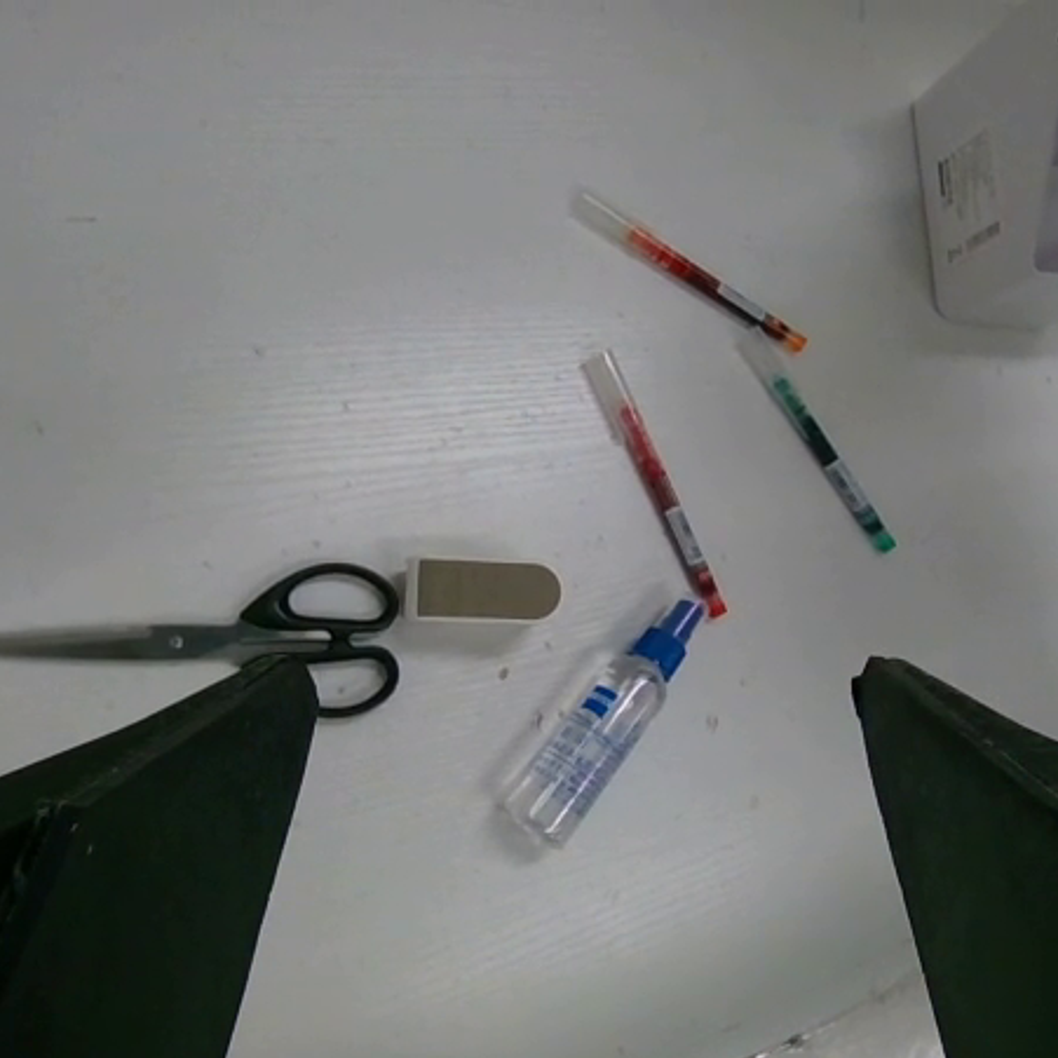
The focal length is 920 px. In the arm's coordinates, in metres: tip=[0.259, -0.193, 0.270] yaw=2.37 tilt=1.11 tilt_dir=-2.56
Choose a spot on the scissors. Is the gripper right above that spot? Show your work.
Scissors: at (268, 627)
Where the gripper would land: (363, 715)
Offset right in the picture ~ -0.039 m
Offset up in the picture ~ 0.034 m
Picture right, in the arm's axes = (cos(yaw), sin(yaw)) = (cos(2.37), sin(2.37)) = (-0.717, 0.697)
Picture up, in the arm's axes = (-sin(yaw), cos(yaw)) = (-0.697, -0.717)
Move = offset right * picture right + offset up * picture up = -0.039 * (-0.717, 0.697) + 0.034 * (-0.697, -0.717) = (0.004, -0.052) m
New position = tip + move = (0.259, -0.193) + (0.004, -0.052) = (0.263, -0.245) m
Length of the move = sqrt(0.004**2 + (-0.052)**2) = 0.052 m
Lined up (within 0.02 m)? 0.052 >= 0.02, so no
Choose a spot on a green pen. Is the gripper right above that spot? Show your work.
Green pen: at (758, 353)
Where the gripper would land: (363, 715)
Offset right in the picture ~ 0.196 m
Offset up in the picture ~ 0.191 m
Picture right, in the arm's axes = (cos(yaw), sin(yaw)) = (cos(2.37), sin(2.37)) = (-0.717, 0.697)
Picture up, in the arm's axes = (-sin(yaw), cos(yaw)) = (-0.697, -0.717)
Move = offset right * picture right + offset up * picture up = 0.196 * (-0.717, 0.697) + 0.191 * (-0.697, -0.717) = (-0.274, 0.000) m
New position = tip + move = (0.259, -0.193) + (-0.274, 0.000) = (-0.015, -0.193) m
Length of the move = sqrt((-0.274)**2 + 0.000**2) = 0.274 m
Lined up (within 0.02 m)? 0.274 >= 0.02, so no
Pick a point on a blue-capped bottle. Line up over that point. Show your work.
Blue-capped bottle: at (571, 772)
Where the gripper would land: (363, 715)
Offset right in the picture ~ 0.086 m
Offset up in the picture ~ -0.025 m
Picture right, in the arm's axes = (cos(yaw), sin(yaw)) = (cos(2.37), sin(2.37)) = (-0.717, 0.697)
Picture up, in the arm's axes = (-sin(yaw), cos(yaw)) = (-0.697, -0.717)
Move = offset right * picture right + offset up * picture up = 0.086 * (-0.717, 0.697) + (-0.025) * (-0.697, -0.717) = (-0.044, 0.078) m
New position = tip + move = (0.259, -0.193) + (-0.044, 0.078) = (0.215, -0.115) m
Length of the move = sqrt((-0.044)**2 + 0.078**2) = 0.090 m
Lined up already (within 0.02 m)? 0.090 >= 0.02, so no
